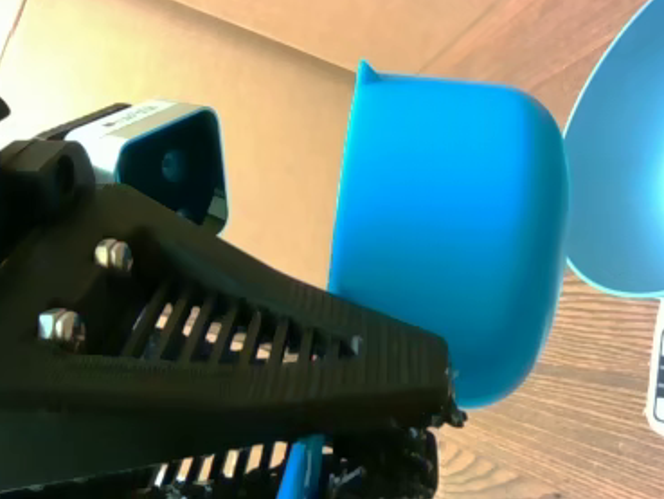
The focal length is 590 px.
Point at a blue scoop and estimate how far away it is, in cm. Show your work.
Location: (452, 181)
Endpoints: (336, 223), (562, 257)
Span in the image = sqrt((562 - 336)**2 + (257 - 223)**2) = 229 px
True span ~ 4.3 cm
Depth = focal length * true span / span in the image = 590 * 4.3 / 229 = 11.1 cm
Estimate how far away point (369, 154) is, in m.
0.11
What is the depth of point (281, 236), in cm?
92.6
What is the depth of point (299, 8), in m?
0.78
